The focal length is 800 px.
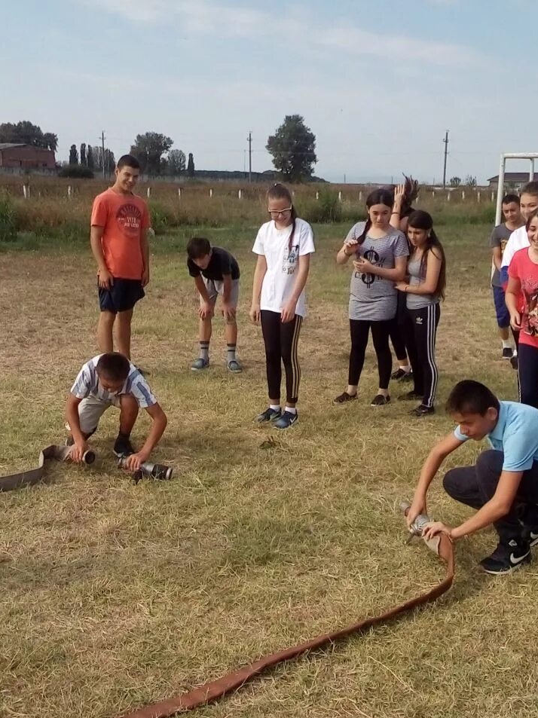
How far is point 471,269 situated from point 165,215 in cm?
966

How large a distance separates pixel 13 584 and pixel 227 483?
1.37m

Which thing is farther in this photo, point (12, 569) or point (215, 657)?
point (12, 569)

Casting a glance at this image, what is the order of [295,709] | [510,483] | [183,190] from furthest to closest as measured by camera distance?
[183,190] → [510,483] → [295,709]

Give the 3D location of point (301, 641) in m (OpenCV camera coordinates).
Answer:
(0.12, 1.02, 2.83)

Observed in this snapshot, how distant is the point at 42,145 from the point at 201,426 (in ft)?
266

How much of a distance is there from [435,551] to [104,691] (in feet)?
5.10

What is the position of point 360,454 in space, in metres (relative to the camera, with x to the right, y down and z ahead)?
(0.55, 0.58, 4.78)

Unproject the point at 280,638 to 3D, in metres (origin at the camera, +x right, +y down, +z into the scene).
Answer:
(0.04, 1.01, 2.84)

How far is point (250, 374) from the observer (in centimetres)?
692

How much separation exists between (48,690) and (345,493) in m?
2.01

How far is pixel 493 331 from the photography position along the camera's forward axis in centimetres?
911

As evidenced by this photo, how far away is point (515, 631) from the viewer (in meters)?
2.87

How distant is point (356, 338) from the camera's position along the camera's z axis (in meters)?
5.79

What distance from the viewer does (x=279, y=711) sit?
2442 mm

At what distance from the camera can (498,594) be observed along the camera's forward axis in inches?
124

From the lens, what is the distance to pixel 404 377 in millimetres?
6729

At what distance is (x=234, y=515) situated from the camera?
153 inches

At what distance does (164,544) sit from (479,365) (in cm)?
461

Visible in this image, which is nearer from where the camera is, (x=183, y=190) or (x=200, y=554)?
(x=200, y=554)

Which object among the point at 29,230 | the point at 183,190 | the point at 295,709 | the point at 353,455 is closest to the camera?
the point at 295,709

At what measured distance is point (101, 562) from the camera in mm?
3436
